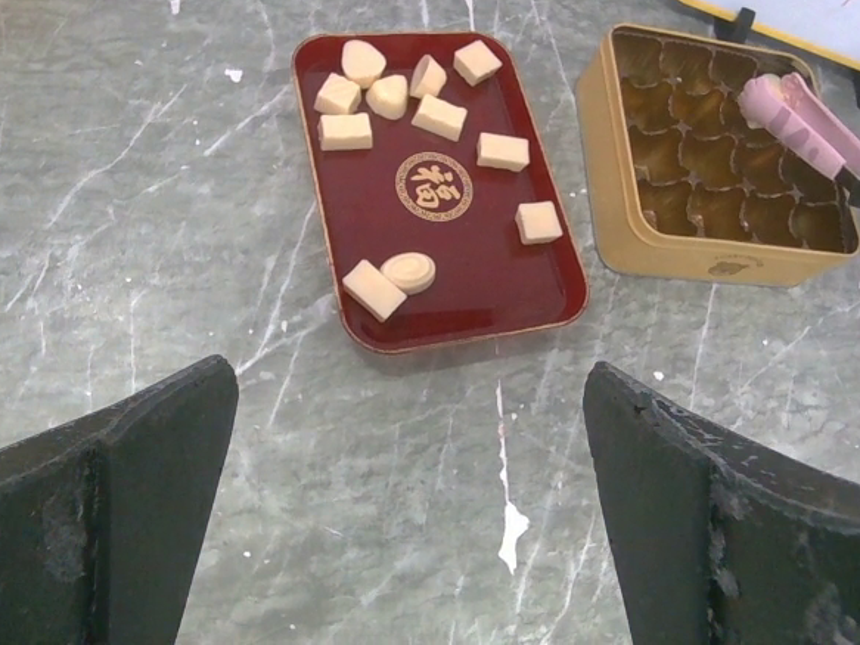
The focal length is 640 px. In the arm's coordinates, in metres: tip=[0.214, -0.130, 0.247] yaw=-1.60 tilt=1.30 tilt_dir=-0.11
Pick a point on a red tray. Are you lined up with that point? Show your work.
Red tray: at (506, 290)
Spot straight below the gripper: (302, 483)
Gap right in the image ≈ 0.124 m
Gap up in the image ≈ 0.131 m
Image right, in the arm's axes = (cos(yaw), sin(yaw)) = (cos(-1.60), sin(-1.60)) = (-0.029, -1.000)
Image up, in the arm's axes = (-sin(yaw), cos(yaw)) = (1.000, -0.029)
Move = gap right × image right + gap up × image up = 0.124 × (-0.029, -1.000) + 0.131 × (1.000, -0.029) = (0.127, -0.128) m
New position = tip + move = (0.214, -0.130) + (0.127, -0.128) = (0.341, -0.258) m
Distance to move = √(0.127² + (-0.128)²) = 0.180 m
Lined up (within 0.02 m)? 0.180 ≥ 0.02, so no
